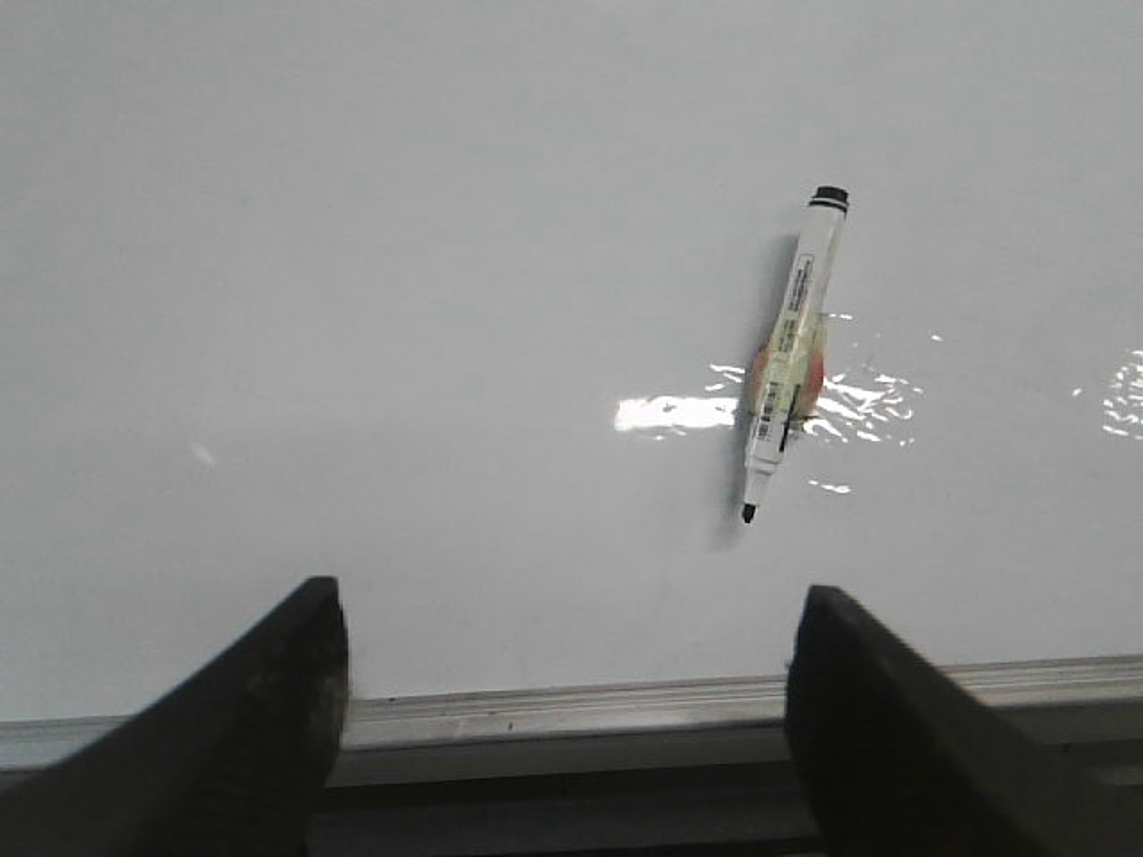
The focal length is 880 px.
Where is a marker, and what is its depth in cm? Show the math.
Location: (788, 374)
Edges: (759, 502), (829, 185)
Size in pixels = sqrt((829 - 759)^2 + (502 - 185)^2) = 325 px
Physical size ≈ 12.7 cm
Depth = focal length * physical size / size in pixels = 880 * 12.7 / 325 = 34.4 cm
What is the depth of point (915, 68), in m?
0.376
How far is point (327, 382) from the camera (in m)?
0.364
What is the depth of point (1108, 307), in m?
0.372
